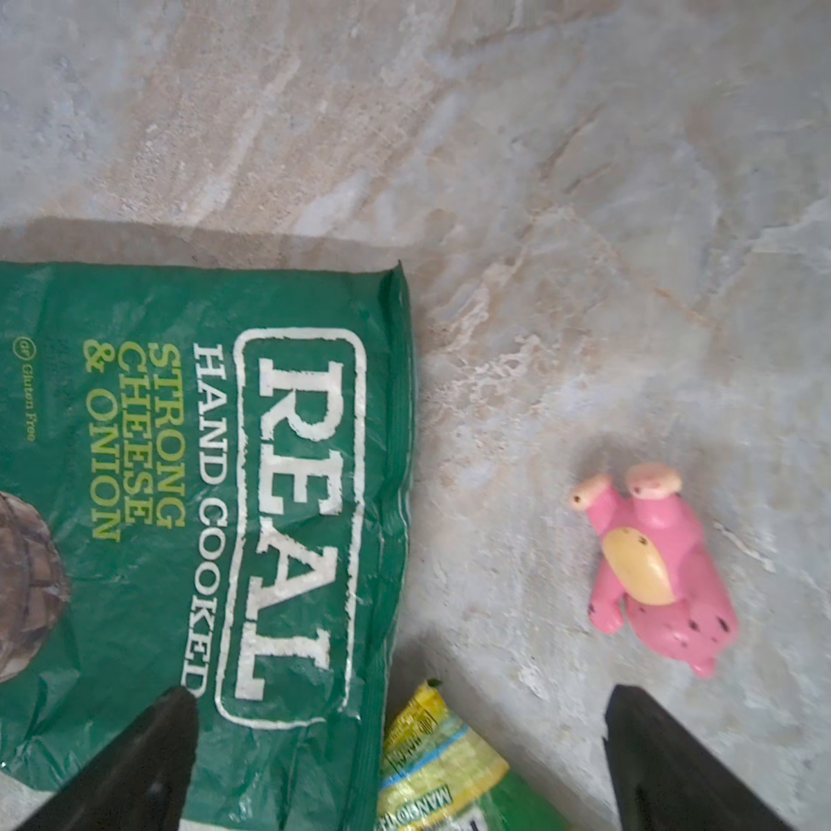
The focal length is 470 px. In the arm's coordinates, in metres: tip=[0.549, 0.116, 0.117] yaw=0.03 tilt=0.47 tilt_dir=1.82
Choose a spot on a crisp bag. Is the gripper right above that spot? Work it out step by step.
Crisp bag: at (102, 503)
Spot straight below the gripper: (432, 568)
Offset right in the image ≈ -0.132 m
Offset up in the image ≈ 0.024 m
Image right, in the arm's axes = (cos(yaw), sin(yaw)) = (cos(0.03), sin(0.03)) = (1.000, 0.030)
Image up, in the arm's axes = (-sin(yaw), cos(yaw)) = (-0.030, 1.000)
Move = offset right × image right + offset up × image up = -0.132 × (1.000, 0.030) + 0.024 × (-0.030, 1.000) = (-0.133, 0.020) m
Target = tip + move = (0.549, 0.116) + (-0.133, 0.020) = (0.416, 0.136) m
Distance to move = √((-0.133)² + 0.020²) = 0.134 m
Lined up (within 0.02 m)? 0.134 ≥ 0.02, so no
